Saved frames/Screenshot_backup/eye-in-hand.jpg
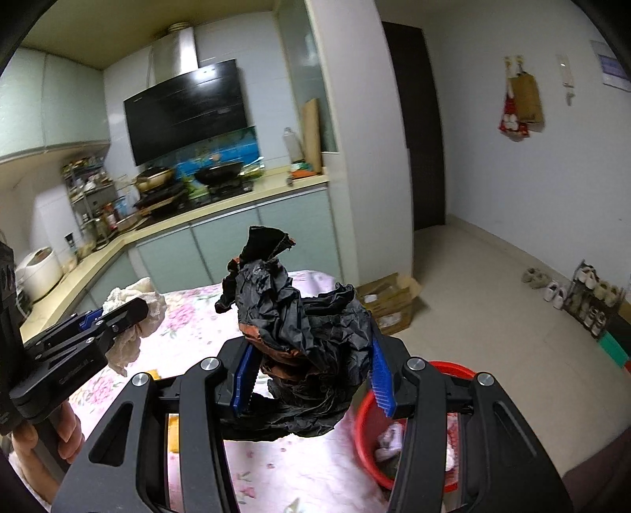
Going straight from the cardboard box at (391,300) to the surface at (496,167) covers 144 cm.
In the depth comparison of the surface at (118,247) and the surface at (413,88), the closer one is the surface at (118,247).
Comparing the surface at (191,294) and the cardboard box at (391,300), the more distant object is the cardboard box at (391,300).
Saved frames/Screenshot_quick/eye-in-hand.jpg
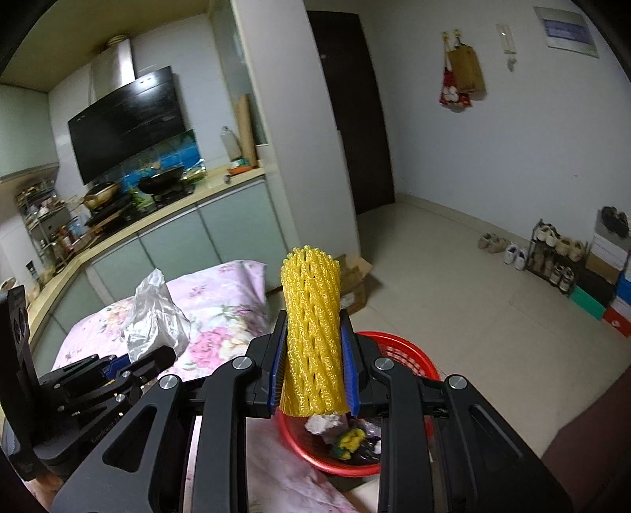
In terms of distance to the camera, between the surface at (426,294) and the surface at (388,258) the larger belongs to the surface at (388,258).
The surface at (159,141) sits 119 cm from the camera.
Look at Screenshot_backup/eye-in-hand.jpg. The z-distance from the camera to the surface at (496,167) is 140 cm.
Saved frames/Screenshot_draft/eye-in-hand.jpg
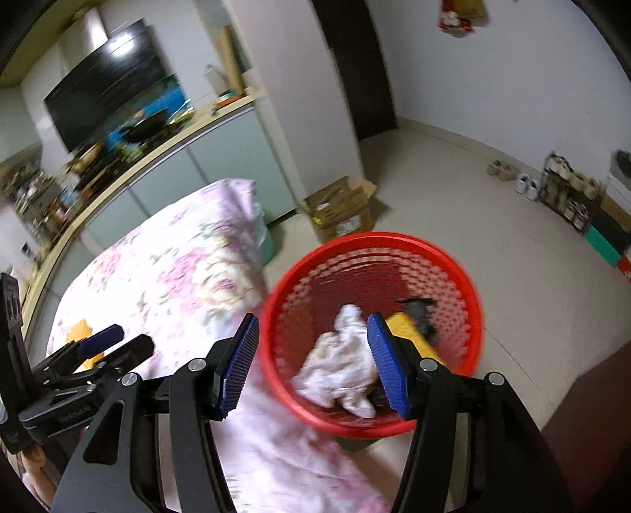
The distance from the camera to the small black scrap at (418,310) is 24 cm.
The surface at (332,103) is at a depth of 87 cm.
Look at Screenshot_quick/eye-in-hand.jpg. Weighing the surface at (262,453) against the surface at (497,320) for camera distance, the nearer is the surface at (262,453).
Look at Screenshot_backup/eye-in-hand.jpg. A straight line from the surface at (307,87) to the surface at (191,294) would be 115 cm long.
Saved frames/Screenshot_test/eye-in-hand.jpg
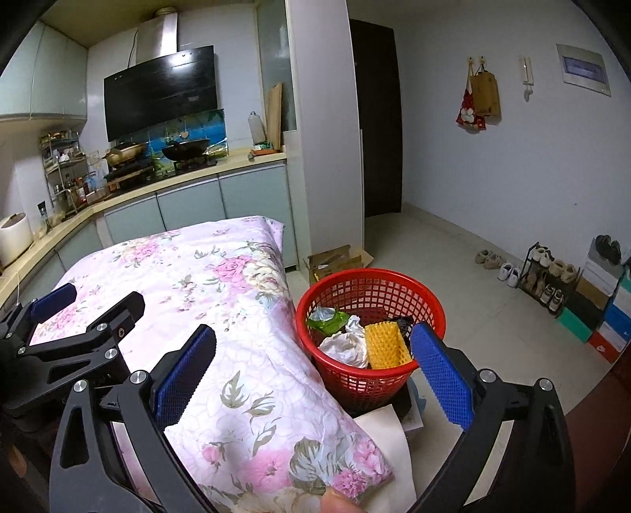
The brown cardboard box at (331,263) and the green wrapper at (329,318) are 89 cm apart.
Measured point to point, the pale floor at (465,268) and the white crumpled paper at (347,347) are 153 cm apart.
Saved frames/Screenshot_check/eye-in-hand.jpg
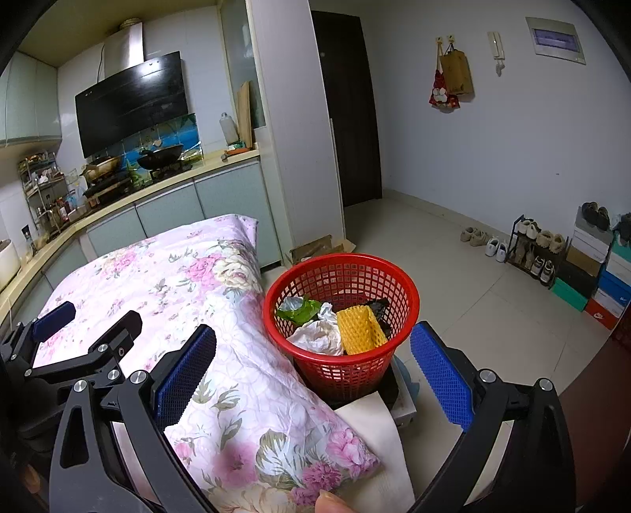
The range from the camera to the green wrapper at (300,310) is 33 cm.
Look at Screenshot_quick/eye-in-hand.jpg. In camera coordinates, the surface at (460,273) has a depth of 128 cm.
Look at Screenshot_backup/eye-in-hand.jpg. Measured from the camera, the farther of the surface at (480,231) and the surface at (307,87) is the surface at (480,231).
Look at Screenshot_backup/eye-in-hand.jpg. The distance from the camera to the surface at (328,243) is 136 cm.
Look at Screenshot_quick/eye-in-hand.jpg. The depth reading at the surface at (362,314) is 123 cm.
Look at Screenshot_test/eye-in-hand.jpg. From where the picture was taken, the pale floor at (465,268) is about 145 cm away.
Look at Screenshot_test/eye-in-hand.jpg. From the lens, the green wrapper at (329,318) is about 33 cm away.
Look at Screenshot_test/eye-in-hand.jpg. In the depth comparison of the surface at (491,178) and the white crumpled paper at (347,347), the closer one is the white crumpled paper at (347,347).
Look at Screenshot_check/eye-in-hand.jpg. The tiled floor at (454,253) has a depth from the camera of 143 cm.
